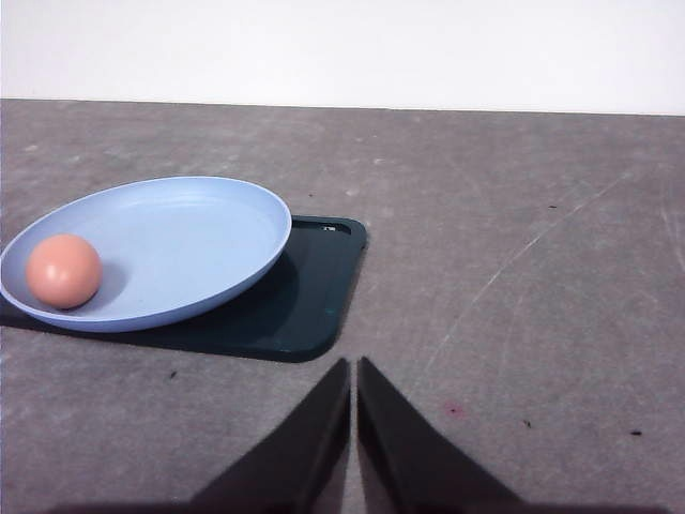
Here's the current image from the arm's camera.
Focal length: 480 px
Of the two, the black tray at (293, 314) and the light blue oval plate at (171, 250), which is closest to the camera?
That would be the black tray.
